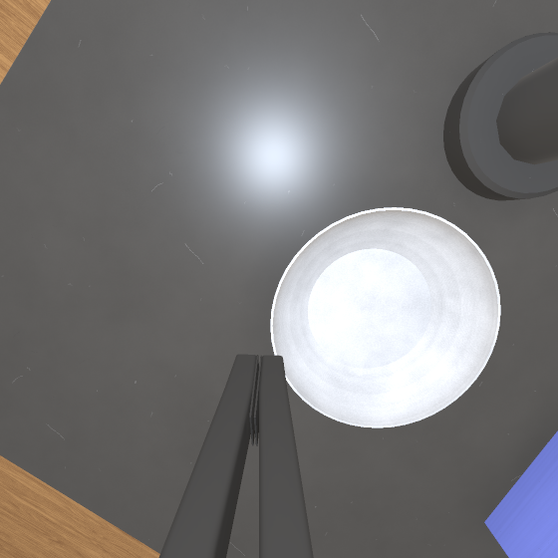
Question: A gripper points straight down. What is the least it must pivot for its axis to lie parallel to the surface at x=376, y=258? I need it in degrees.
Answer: 90°

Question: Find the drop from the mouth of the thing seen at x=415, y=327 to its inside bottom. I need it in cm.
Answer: 3 cm

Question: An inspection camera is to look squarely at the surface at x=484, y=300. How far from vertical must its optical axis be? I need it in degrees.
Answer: 62°

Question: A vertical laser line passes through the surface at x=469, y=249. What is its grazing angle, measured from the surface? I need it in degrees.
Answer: 22°

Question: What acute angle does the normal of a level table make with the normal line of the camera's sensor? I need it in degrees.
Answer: 11°

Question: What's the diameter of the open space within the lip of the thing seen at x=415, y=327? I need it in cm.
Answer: 13 cm

